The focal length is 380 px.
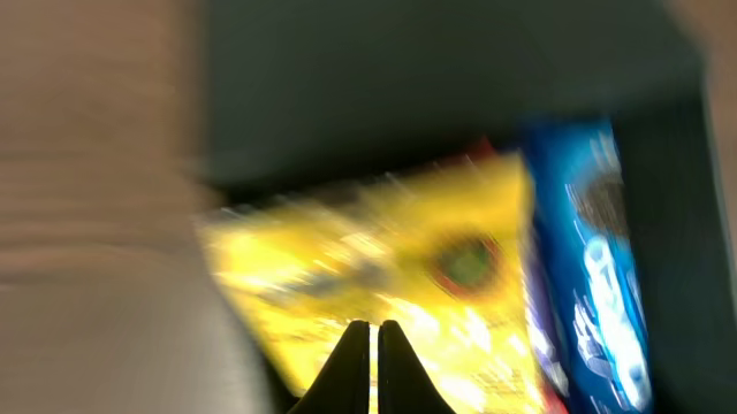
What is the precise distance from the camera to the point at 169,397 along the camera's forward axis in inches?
8.45

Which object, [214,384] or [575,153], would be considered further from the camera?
[214,384]

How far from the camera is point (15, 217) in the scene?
203 mm

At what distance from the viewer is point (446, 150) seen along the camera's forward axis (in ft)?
0.611

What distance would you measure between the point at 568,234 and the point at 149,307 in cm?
22.7

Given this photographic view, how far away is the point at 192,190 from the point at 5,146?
102 millimetres

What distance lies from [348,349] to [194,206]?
0.165m

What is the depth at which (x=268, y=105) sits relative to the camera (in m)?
0.207

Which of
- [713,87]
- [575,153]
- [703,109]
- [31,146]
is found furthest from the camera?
[713,87]

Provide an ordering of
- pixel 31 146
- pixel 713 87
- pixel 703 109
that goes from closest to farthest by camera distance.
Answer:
pixel 703 109 < pixel 31 146 < pixel 713 87

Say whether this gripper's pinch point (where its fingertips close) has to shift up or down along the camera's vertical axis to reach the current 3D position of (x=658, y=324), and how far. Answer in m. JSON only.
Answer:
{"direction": "down", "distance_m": 0.025}

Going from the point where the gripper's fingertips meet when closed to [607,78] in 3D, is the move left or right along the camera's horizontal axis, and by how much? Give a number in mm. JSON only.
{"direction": "right", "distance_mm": 93}

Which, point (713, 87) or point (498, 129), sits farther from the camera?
point (713, 87)

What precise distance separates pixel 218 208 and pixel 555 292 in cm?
18.5

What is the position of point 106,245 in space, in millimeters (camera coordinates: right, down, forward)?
(-148, 21, 207)

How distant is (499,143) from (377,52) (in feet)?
0.269

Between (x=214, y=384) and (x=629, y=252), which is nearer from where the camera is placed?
(x=629, y=252)

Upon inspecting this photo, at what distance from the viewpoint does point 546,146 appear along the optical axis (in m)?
0.177

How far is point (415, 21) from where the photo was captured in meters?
0.195

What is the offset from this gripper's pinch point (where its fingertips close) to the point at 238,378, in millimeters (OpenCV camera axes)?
(-77, 66, 121)

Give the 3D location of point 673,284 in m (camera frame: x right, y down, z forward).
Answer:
(0.139, 0.036, 0.171)

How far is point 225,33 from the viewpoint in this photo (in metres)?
0.203

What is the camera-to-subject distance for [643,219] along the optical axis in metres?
0.178

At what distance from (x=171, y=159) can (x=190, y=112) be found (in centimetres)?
2.8

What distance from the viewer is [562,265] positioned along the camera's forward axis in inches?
7.22

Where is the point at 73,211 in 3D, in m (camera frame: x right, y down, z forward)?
(-0.165, 0.002, 0.204)

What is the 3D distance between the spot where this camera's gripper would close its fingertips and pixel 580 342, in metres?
0.144
